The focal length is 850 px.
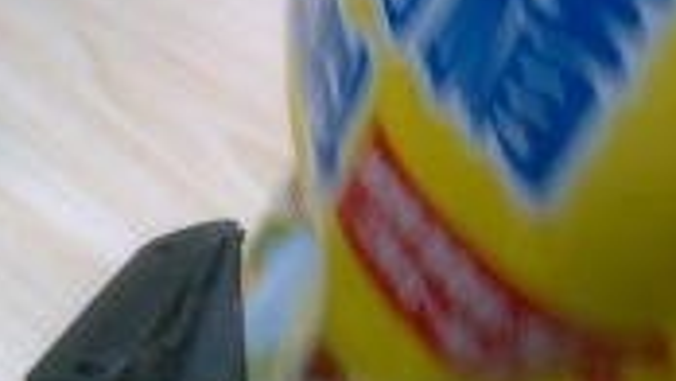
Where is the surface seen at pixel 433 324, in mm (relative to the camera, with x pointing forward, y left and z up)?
(80, -9, -13)

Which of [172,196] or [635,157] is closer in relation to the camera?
[635,157]

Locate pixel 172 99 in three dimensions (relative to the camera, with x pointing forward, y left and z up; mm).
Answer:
(303, 57, 32)

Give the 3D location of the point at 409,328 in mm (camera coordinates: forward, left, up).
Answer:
(82, -7, -14)

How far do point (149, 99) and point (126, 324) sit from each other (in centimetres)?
23.4

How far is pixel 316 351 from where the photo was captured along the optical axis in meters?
0.094

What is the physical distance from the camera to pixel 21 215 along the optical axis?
0.253 m

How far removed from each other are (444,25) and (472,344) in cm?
2.9

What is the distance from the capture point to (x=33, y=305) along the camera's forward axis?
0.228 metres

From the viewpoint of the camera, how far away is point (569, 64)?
0.215ft

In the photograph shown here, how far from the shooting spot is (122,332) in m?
0.074

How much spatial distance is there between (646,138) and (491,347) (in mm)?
25

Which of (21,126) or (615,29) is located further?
(21,126)

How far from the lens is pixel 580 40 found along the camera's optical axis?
0.212 feet

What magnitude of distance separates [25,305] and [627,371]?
190 millimetres

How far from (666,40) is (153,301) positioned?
0.165 feet

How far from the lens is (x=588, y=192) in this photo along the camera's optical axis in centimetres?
6.5

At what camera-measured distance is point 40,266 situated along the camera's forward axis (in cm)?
23.9

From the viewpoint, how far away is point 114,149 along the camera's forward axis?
0.279m

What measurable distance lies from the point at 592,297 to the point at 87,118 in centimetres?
24.7
